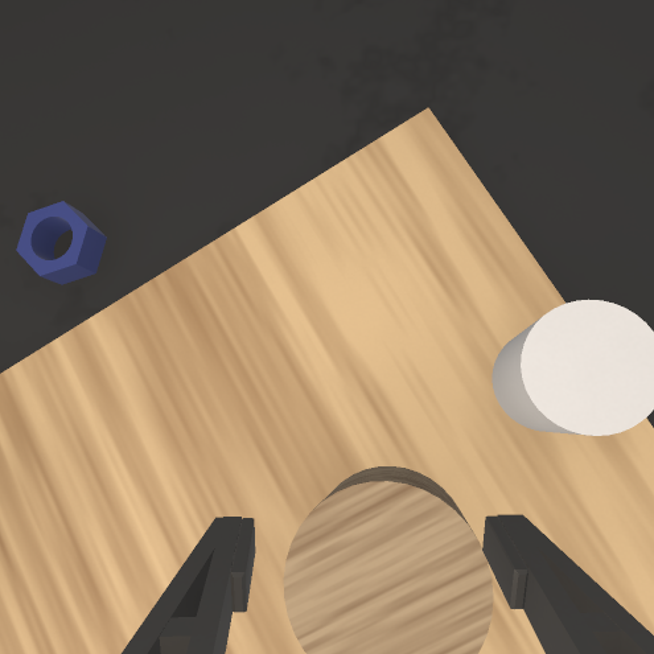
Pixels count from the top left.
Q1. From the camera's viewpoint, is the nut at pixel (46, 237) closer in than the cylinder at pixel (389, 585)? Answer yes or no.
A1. no

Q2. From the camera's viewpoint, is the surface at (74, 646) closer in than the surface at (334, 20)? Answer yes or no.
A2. yes

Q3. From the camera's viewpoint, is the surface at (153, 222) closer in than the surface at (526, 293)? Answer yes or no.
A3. no

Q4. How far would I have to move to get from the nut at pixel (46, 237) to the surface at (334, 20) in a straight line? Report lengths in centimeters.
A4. 10.5 cm

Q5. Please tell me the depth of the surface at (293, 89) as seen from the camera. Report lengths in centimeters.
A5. 16.0 cm

